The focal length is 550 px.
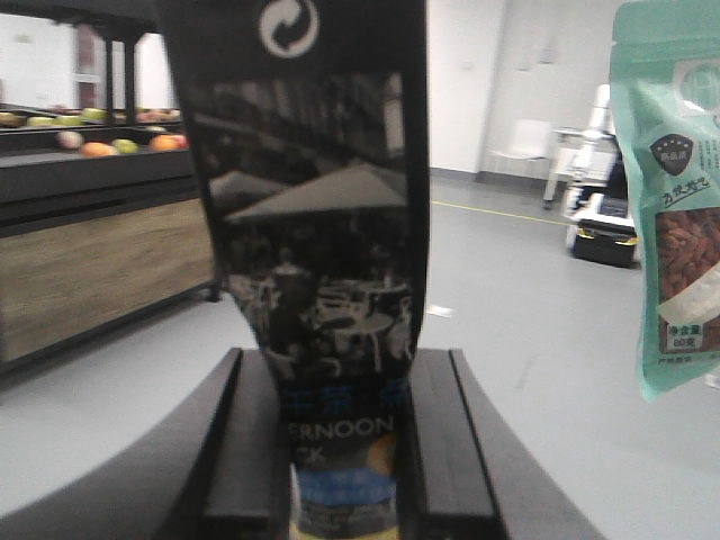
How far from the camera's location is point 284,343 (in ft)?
0.28

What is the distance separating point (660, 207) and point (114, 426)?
168.0 centimetres

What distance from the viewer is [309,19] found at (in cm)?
6.5

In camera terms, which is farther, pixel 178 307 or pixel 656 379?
pixel 178 307

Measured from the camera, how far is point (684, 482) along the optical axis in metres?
1.59

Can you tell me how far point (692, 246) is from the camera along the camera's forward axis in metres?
0.27

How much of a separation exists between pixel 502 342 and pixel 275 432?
7.900 feet

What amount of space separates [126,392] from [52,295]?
387mm

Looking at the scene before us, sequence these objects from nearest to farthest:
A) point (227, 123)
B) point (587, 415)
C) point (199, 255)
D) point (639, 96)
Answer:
point (227, 123), point (639, 96), point (587, 415), point (199, 255)

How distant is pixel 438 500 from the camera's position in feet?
0.24

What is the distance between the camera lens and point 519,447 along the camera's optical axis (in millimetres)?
83

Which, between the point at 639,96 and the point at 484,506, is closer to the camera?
the point at 484,506

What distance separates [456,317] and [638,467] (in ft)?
3.48

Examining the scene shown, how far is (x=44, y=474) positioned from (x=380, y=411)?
5.392 feet

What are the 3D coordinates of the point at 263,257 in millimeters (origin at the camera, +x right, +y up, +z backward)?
(-11, -1, -77)

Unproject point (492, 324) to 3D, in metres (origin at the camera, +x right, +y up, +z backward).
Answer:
(0.668, -0.356, -2.551)

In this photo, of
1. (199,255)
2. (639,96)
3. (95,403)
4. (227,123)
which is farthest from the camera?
(199,255)

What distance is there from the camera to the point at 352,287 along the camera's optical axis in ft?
0.26

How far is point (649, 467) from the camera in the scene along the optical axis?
5.393 ft

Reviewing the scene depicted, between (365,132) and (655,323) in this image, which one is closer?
(365,132)

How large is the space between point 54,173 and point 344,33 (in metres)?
1.83

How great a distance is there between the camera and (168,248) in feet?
7.22

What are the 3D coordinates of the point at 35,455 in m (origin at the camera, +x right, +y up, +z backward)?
(-0.826, -0.554, -1.493)
